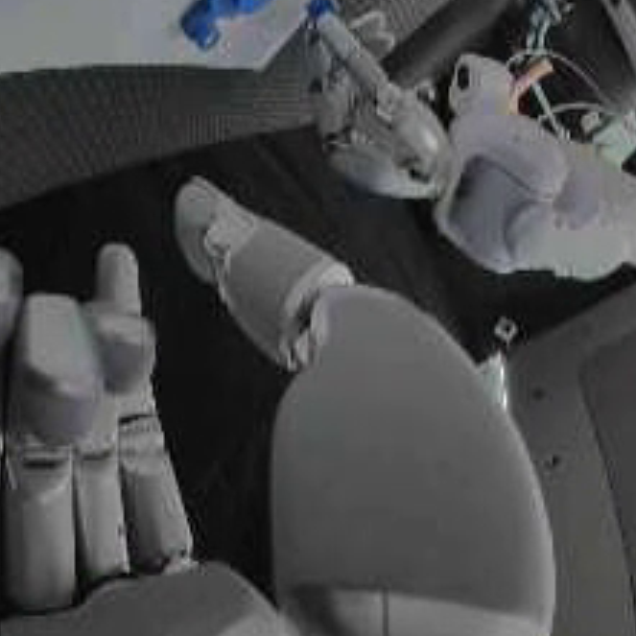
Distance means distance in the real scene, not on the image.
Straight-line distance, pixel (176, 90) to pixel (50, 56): 5.8 inches.
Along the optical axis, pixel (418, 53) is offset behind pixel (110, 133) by 52.9 inches.
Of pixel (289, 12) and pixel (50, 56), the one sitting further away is pixel (289, 12).
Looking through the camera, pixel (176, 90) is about 11.2 inches away.
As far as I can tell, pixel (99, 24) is 6.0 inches from the camera.
